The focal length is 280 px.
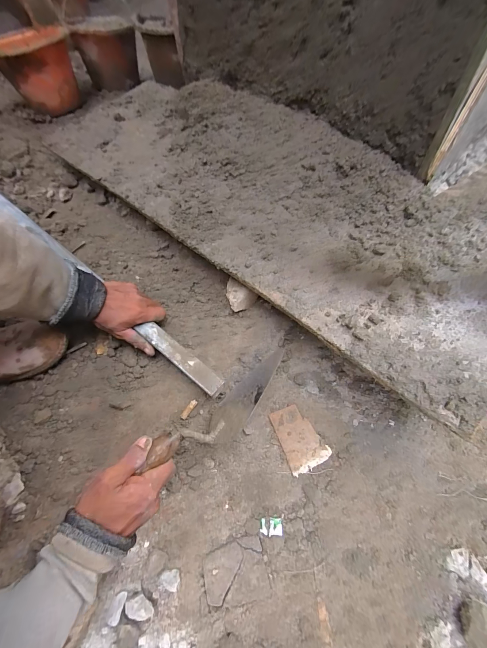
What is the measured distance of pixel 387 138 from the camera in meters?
0.49

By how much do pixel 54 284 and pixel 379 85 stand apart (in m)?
0.58

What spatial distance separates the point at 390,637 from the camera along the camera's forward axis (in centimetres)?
32.6

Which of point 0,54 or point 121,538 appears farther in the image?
point 0,54

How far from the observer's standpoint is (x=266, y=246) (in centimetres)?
46.9

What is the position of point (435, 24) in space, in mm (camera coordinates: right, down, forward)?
(253, -395, 367)

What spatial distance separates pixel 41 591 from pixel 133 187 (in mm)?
618

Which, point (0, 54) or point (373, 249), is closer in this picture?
point (373, 249)

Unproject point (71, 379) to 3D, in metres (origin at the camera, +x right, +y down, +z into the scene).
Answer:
(-0.285, 0.093, 0.460)

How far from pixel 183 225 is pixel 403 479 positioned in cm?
54.0

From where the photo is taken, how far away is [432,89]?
1.334 feet

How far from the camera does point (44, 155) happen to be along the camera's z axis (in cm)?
77.6

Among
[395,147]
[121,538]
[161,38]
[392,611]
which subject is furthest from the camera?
[161,38]

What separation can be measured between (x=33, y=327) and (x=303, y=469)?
48.7 cm

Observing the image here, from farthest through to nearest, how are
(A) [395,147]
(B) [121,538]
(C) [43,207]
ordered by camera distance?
(C) [43,207]
(A) [395,147]
(B) [121,538]

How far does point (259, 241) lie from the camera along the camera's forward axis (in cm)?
47.5

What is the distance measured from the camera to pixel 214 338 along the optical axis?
474 millimetres

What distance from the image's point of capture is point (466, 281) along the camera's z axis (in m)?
0.42

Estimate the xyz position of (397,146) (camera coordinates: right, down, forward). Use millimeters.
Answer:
(271, -313, 489)

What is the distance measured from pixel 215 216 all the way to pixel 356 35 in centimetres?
34.2

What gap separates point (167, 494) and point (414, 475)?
1.187 ft

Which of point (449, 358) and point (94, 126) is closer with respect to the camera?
point (449, 358)

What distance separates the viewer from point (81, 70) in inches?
41.75
